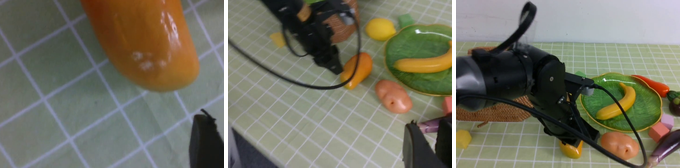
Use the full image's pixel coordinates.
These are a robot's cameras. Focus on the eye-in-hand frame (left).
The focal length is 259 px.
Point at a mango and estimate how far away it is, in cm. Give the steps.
Position in the image: (134, 23)
Edges: (95, 33), (181, 8)
Size in pixels = √((181 - 95)² + (33 - 8)²) = 90 px
Real size ≈ 6.0 cm
Distance = focal length · real size / size in pixels = 259 · 6.0 / 90 = 17.3 cm
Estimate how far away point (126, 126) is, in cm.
22.7
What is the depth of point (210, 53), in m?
0.235
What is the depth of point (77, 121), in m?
0.219
